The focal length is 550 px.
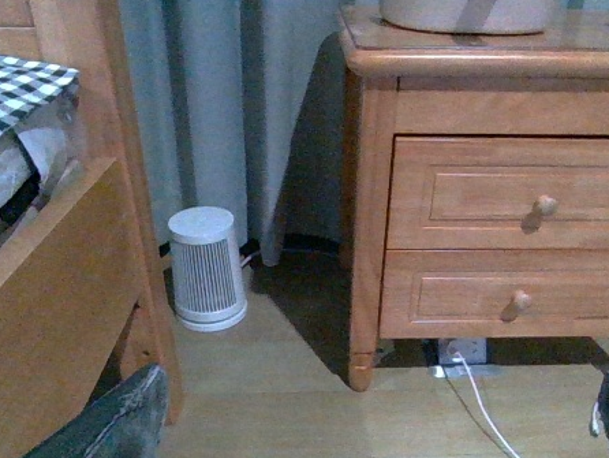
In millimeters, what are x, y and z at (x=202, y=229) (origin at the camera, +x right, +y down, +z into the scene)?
(-172, 1, 940)

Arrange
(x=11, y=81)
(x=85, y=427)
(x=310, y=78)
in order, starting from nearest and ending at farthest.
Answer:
(x=85, y=427) → (x=11, y=81) → (x=310, y=78)

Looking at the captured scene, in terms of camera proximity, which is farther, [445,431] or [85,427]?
[445,431]

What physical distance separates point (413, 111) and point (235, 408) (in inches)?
19.81

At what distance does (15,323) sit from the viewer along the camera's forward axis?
1.237ft

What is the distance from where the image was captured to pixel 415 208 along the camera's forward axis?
0.680 metres

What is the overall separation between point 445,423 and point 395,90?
1.574 ft

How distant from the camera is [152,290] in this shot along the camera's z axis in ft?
2.158

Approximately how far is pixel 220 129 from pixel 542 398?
716 mm

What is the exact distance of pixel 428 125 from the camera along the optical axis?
0.628 metres

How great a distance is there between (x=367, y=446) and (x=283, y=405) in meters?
0.148

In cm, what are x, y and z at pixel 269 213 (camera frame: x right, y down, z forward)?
(-6.9, -2.9, 110.5)

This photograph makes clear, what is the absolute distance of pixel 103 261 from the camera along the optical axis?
1.737 ft

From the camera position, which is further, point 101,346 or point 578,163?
point 578,163

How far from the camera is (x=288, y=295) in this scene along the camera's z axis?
108.4 centimetres

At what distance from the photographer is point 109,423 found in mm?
80

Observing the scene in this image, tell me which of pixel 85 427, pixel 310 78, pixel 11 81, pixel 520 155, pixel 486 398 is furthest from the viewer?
pixel 310 78

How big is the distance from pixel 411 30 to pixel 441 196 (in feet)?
0.690

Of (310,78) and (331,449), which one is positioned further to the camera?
(310,78)

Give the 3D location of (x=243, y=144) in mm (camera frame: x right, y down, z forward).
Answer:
(-114, -159, 1061)

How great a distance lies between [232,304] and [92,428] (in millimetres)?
935

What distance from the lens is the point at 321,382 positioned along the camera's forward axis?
0.861 metres

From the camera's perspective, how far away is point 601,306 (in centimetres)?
75.2
